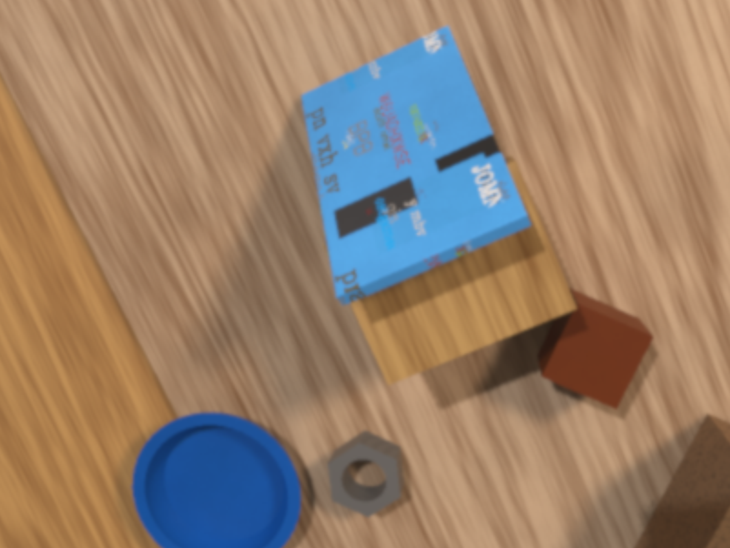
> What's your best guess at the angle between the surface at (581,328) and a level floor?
about 0 deg
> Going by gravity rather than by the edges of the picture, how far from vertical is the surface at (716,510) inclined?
about 1 deg
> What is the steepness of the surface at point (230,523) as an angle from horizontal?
about 0 deg
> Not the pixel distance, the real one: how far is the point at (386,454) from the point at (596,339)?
about 88 mm
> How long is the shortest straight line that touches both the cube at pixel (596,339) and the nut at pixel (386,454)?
about 63 mm
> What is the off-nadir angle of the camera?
about 13 deg
